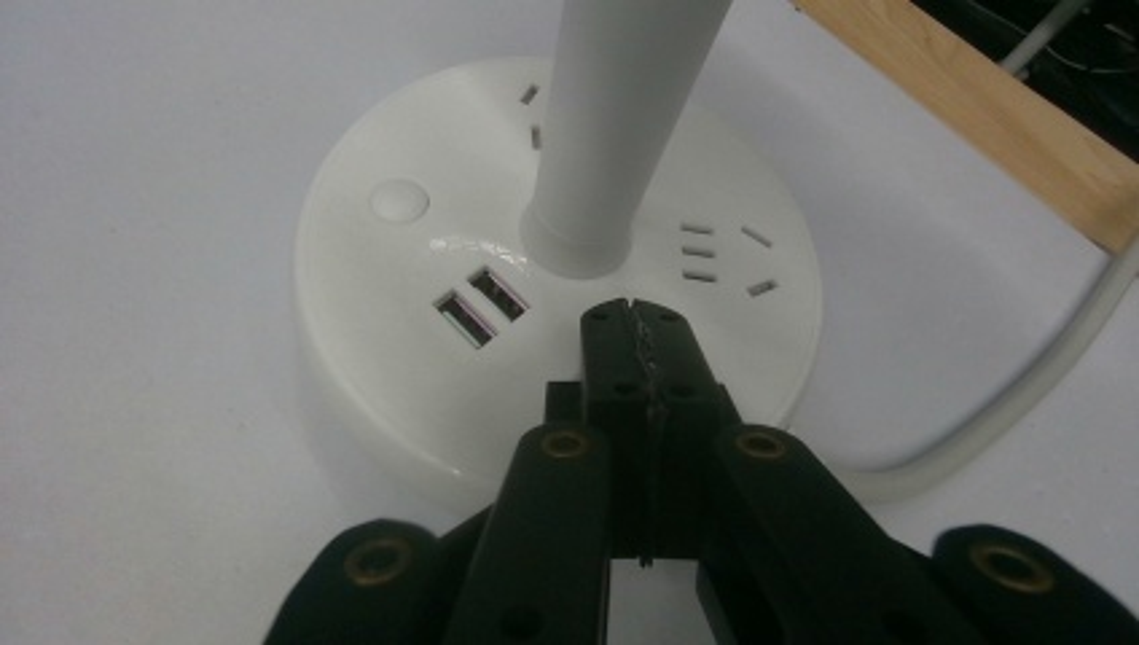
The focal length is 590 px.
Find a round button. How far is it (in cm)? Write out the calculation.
Location: (401, 202)
Opposite edges: (369, 201), (428, 201)
Span in pixels = 428 - 369 = 59 px
Real span ≈ 1.2 cm
Depth = focal length · real span / span in pixels = 590 · 1.2 / 59 = 12.0 cm
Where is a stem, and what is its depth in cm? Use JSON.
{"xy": [632, 122], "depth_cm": 7.7}
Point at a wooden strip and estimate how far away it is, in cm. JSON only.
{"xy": [968, 108], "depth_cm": 25.5}
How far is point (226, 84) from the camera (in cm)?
16.8
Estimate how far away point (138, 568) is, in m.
0.110
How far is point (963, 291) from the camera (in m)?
0.177
